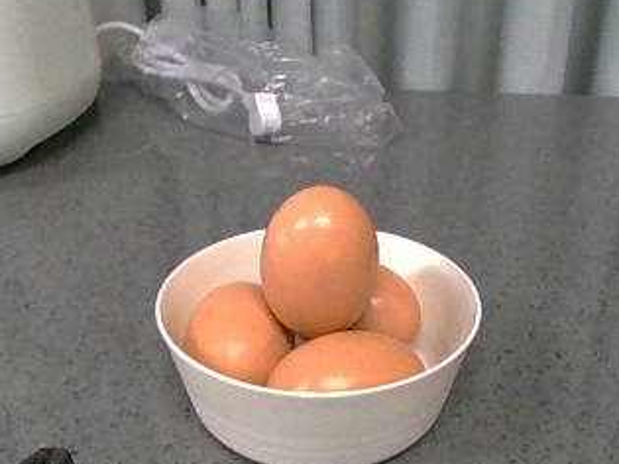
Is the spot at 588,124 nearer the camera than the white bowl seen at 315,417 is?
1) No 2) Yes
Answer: 1
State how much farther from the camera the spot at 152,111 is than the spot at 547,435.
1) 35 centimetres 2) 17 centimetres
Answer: 1
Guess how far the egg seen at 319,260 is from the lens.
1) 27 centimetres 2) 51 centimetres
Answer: 1
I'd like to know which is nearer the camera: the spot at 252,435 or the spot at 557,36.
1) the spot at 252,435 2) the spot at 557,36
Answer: 1
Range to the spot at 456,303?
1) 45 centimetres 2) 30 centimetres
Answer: 2
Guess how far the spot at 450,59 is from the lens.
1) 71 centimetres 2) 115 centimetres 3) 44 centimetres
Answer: 1
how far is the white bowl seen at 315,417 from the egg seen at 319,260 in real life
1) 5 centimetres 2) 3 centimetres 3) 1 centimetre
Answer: 1
